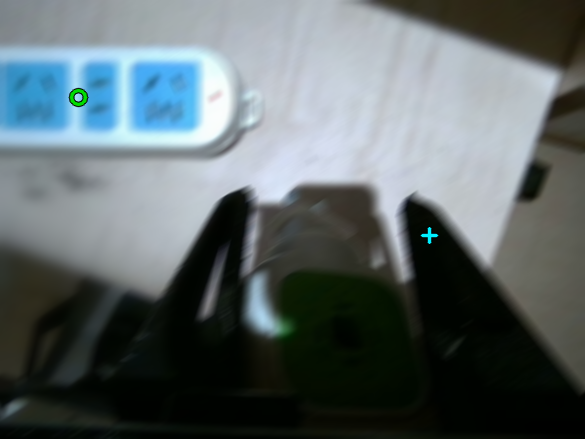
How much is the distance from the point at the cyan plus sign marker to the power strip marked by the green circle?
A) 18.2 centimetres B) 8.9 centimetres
A)
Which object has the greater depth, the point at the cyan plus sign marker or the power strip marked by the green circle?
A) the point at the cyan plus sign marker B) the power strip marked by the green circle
B)
